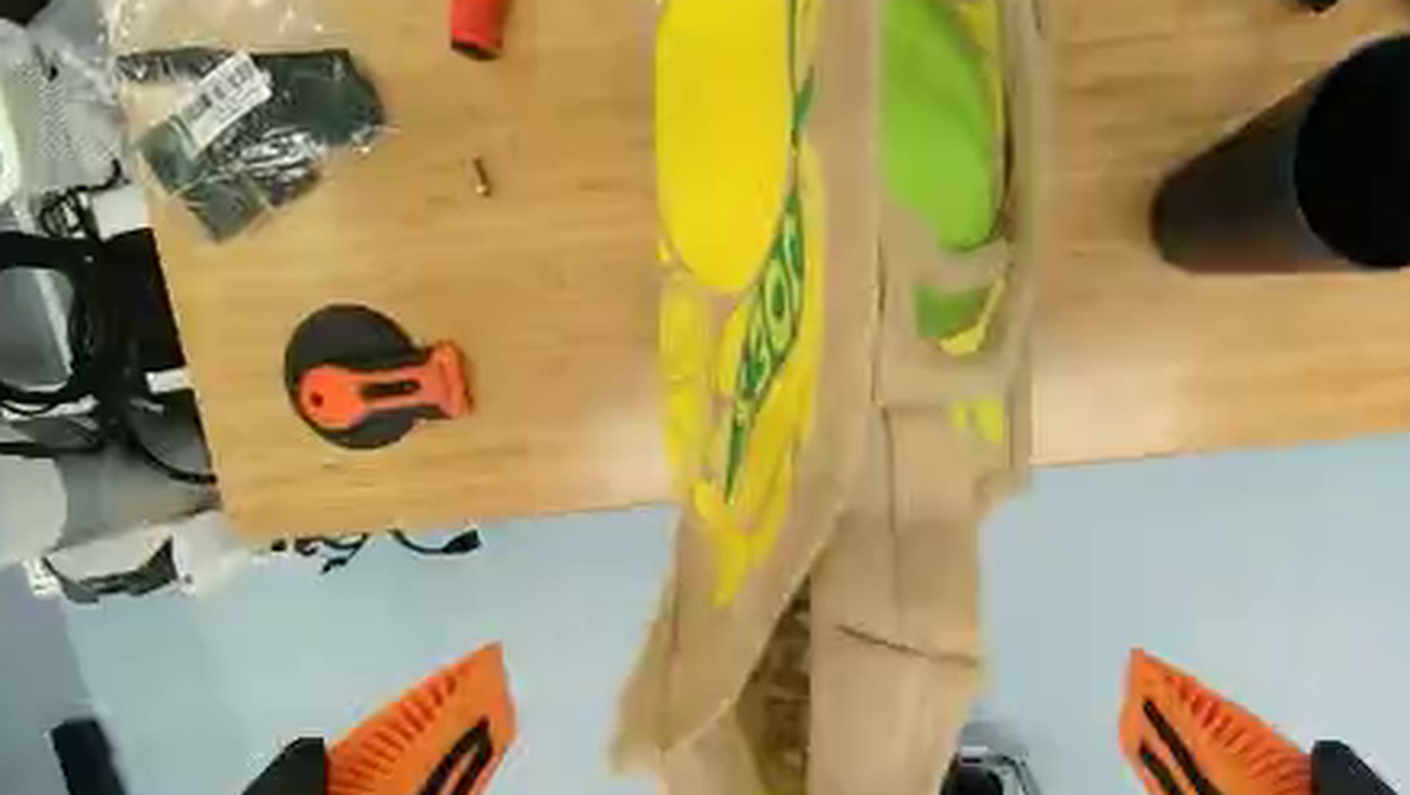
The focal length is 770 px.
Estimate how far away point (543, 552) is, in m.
1.235
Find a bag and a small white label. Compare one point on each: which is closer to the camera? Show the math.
Bag: at (818, 713), depth ≈ 26.8 cm
Small white label: at (232, 88), depth ≈ 43.7 cm
Comparison: 26.8 < 43.7
Closer to the camera: bag
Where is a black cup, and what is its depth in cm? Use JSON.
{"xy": [1379, 165], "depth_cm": 34.6}
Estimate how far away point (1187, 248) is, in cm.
41.7
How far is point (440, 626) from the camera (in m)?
1.274
